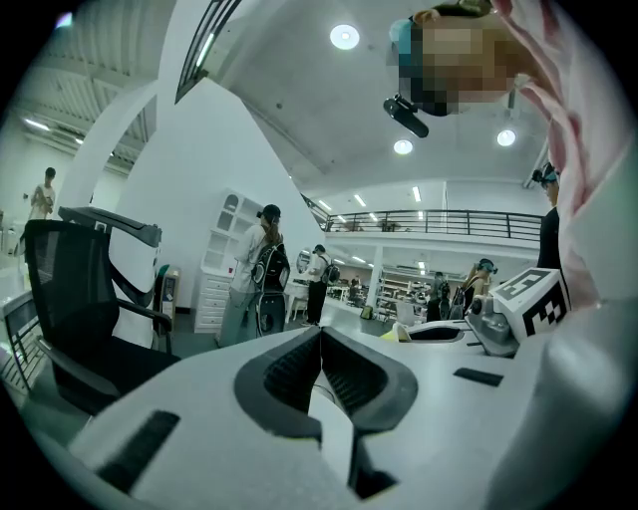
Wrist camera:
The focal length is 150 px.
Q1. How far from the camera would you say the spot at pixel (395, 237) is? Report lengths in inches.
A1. 162.5

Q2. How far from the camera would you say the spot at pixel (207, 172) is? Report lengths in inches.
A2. 66.2

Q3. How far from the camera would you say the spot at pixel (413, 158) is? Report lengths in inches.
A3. 169.6

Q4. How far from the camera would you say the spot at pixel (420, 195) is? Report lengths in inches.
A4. 216.8

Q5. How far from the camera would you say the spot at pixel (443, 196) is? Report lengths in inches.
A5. 192.8

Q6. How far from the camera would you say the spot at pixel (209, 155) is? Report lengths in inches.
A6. 64.9

